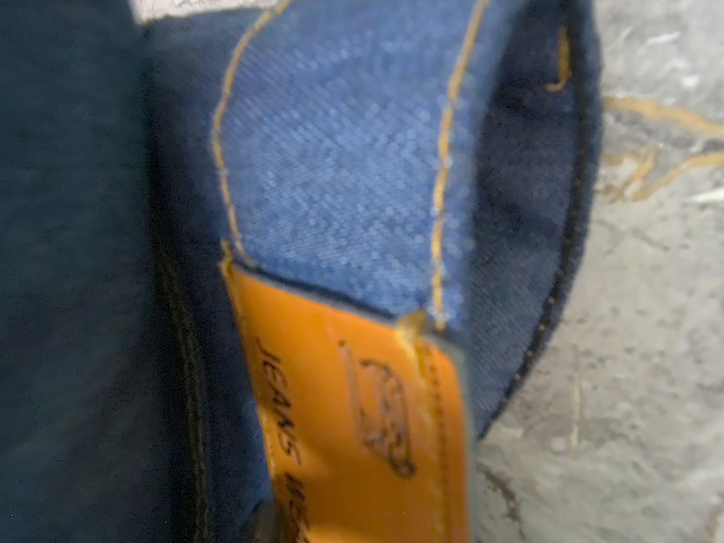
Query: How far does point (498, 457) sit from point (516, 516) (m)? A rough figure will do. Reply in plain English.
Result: The distance is about 0.01 meters.
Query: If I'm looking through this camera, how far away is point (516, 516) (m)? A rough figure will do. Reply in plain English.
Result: 0.09 meters from the camera.
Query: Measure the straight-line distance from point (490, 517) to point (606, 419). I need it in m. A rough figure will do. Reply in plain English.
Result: They're about 0.03 meters apart.
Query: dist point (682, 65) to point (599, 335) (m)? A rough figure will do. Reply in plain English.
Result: About 0.04 meters apart.
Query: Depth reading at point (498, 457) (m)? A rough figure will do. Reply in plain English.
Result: Estimated at 0.09 meters.
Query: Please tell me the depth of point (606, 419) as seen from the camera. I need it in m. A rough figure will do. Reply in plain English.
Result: 0.08 meters.
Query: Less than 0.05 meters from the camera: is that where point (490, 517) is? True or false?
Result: False
